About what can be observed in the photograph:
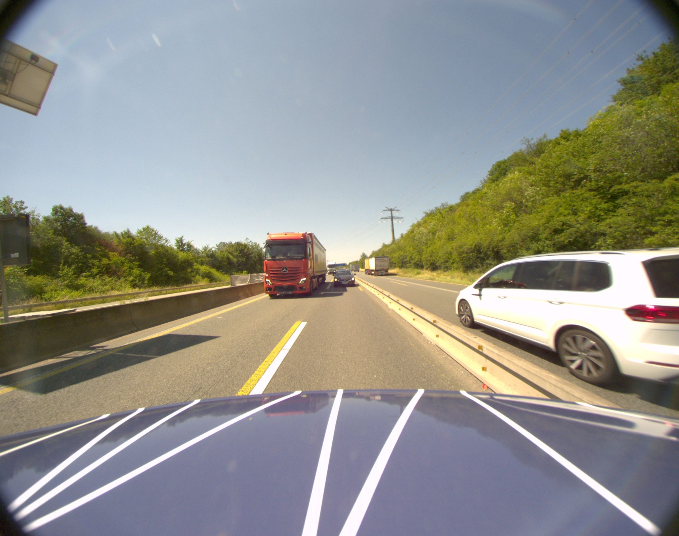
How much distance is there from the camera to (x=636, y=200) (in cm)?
1080

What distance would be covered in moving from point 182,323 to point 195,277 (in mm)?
45218

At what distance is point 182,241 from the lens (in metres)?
51.6

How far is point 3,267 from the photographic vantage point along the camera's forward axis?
496 cm

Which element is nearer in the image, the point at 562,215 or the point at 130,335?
the point at 130,335

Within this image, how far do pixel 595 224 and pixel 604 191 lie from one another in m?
1.89

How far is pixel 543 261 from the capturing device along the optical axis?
14.8 m

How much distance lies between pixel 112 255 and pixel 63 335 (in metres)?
38.0

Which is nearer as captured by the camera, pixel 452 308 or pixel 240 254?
pixel 452 308

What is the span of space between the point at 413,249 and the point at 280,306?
1399 inches

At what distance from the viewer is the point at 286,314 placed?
909 centimetres

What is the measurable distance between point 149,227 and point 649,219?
56.4m

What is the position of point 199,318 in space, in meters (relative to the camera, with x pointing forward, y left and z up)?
(8.91, 5.30, -1.80)

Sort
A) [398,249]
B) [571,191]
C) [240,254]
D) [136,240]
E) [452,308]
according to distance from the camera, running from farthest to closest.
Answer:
[240,254], [398,249], [136,240], [571,191], [452,308]

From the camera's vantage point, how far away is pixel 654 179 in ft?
38.4

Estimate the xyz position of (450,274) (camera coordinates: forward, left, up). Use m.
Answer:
(26.41, -12.15, -0.48)

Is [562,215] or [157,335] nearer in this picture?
[157,335]

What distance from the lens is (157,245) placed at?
142ft

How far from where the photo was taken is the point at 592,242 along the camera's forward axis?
40.4ft

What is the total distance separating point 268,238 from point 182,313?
5.88 metres

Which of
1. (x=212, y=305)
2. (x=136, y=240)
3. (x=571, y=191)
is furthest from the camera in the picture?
(x=136, y=240)

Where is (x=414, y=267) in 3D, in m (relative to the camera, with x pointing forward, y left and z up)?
(42.46, -13.04, 0.57)

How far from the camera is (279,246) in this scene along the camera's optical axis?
43.1 feet
